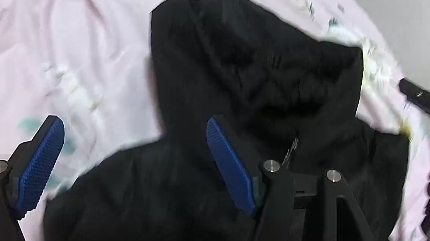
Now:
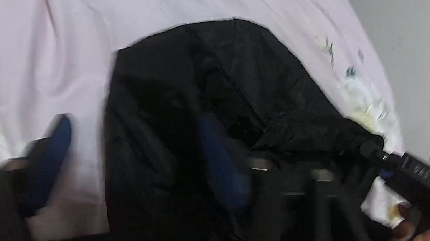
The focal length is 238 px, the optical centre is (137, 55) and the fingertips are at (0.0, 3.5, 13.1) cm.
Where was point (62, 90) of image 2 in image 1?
[116, 54]
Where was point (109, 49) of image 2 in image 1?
[141, 27]
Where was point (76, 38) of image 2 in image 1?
[118, 23]
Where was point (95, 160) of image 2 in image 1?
[146, 89]
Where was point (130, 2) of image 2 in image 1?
out of view
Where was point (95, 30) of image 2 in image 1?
[130, 17]
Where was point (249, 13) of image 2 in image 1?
out of view
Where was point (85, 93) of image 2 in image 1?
[132, 54]
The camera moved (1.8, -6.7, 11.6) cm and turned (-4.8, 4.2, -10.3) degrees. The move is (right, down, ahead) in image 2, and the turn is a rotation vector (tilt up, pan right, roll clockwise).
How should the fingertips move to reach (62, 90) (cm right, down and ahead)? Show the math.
In image 1: (116, 54)
Lens distortion: small
Corrected for the turn = (116, 54) rotated by (4.8, -4.2, 10.3) degrees = (101, 29)
Parallax in y = 29 − 90 = -61 px
Pixels from centre = 29 − 55 = -26 px
Depth = (focal length × move down − pixels from centre × move ahead) ÷ parallax = (238 × (-6.7) − (-26) × 11.6) ÷ (-61) = (-1594.6 − (-301.6)) ÷ (-61) = -1293 ÷ (-61) = 21.2 cm
Right of the camera ≈ -6.9 cm
Down from the camera ≈ 3.2 cm
From the fingertips = (right, down, depth) − fingertips = (-6.9, 3.2, 21.2) − (0.0, 3.5, 13.1) = (-6.9, -0.3, 8.1) cm
Would the fingertips close on that exact spot? no
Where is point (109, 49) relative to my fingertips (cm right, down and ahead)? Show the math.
In image 1: (141, 27)
Lens distortion: small
Corrected for the turn = (141, 27) rotated by (4.8, -4.2, 10.3) degrees = (130, 6)
Parallax in y = 6 − 49 = -43 px
Pixels from centre = 6 − 55 = -49 px
Depth = (focal length × move down − pixels from centre × move ahead) ÷ parallax = (238 × (-6.7) − (-49) × 11.6) ÷ (-43) = (-1594.6 − (-568.4)) ÷ (-43) = -1026.2 ÷ (-43) = 23.9 cm
Right of the camera = (x − centre x) × depth ÷ focal length = (109 − 137) × 23.9 ÷ 238 = -2.8 cm
Down from the camera = (y − centre y) × depth ÷ focal length = (49 − 55) × 23.9 ÷ 238 = -0.6 cm
From the fingertips = (right, down, depth) − fingertips = (-2.8, -0.6, 23.9) − (0.0, 3.5, 13.1) = (-2.8, -4.1, 10.8) cm
Would the fingertips close on that exact spot? no
